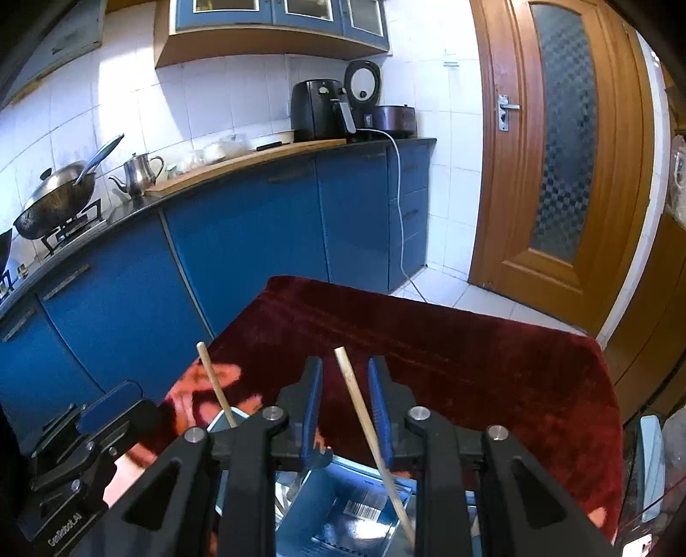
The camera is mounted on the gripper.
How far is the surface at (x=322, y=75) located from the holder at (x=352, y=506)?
1.624 m.

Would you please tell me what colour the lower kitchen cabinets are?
Blue.

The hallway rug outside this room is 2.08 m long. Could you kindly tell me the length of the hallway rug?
2.08 m.

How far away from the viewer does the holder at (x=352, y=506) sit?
0.175 m.

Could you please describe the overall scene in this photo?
This is a kitchen with cabinets along a tiled wall, a curved countertop holding cookware and appliances, and a wooden door with a patterned glass panel. In the foreground, dark gripper parts reach over a cloth-covered surface, where a divided container holds some utensils.

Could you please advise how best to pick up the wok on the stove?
By its handle, in case it's hot.

